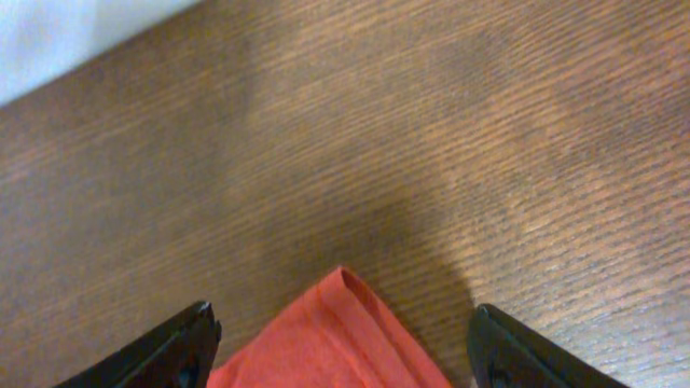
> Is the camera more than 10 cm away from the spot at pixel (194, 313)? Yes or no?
no
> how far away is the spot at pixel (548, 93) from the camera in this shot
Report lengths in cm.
10.0 cm
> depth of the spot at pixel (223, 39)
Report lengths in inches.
4.9 in
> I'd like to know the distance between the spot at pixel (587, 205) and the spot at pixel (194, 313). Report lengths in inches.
4.2 in
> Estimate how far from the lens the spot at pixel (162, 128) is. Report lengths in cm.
12.6 cm
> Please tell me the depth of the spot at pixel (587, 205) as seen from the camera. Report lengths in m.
0.095 m
